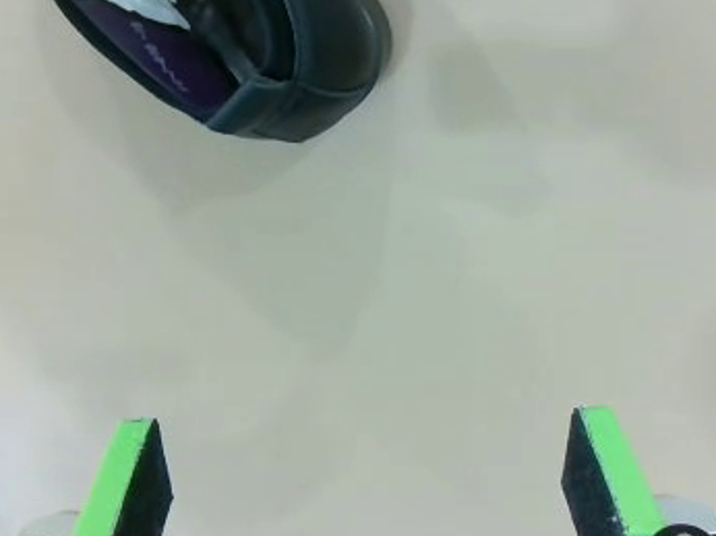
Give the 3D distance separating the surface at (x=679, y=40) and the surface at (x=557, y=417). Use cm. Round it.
18 centimeters
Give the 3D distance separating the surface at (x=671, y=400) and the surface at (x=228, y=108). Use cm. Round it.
24 centimeters
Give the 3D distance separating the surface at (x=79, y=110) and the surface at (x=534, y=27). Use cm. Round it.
23 centimeters
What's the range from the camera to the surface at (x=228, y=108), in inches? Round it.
9 inches
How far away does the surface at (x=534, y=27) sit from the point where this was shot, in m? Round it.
0.28 meters
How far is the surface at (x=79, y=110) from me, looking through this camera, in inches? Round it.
14 inches
